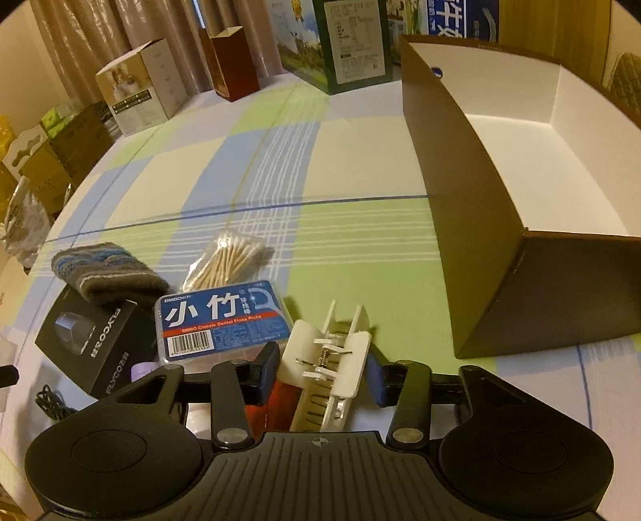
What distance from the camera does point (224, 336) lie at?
0.17 meters

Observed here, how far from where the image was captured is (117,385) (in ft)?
0.56

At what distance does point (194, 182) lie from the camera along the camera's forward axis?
345mm

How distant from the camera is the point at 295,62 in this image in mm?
491

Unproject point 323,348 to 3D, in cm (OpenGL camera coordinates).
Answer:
(0.2, -3.3, -13.9)

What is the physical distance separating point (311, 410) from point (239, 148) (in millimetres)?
358

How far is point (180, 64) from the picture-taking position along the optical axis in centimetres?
108.3

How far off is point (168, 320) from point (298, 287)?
0.10 metres

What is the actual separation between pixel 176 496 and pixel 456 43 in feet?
1.44

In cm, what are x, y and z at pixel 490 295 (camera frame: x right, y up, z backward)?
(7.5, -0.8, -11.6)

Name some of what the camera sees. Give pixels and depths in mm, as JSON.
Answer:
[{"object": "open brown box", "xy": [481, 257], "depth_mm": 125}, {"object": "white hair clip", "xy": [329, 361], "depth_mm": 136}]

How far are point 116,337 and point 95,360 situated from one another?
0.99 inches

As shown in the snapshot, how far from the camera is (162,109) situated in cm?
49.2

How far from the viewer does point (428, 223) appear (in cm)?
24.5

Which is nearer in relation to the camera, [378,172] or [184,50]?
[378,172]

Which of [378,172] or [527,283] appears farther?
[378,172]

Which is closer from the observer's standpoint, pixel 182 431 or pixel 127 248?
pixel 182 431

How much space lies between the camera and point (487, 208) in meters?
0.11
